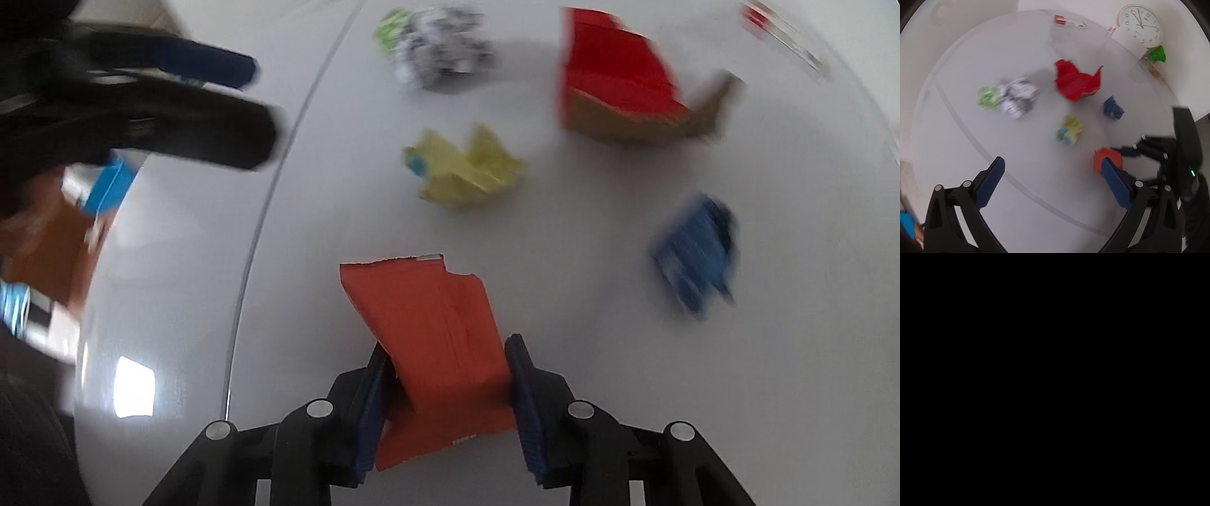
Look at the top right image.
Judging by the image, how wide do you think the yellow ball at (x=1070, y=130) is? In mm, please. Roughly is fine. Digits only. 34
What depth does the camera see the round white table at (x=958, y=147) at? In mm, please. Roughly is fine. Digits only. 158
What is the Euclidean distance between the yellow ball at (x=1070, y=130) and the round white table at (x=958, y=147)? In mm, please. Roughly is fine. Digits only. 201
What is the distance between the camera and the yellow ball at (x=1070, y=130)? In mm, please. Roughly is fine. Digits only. 191
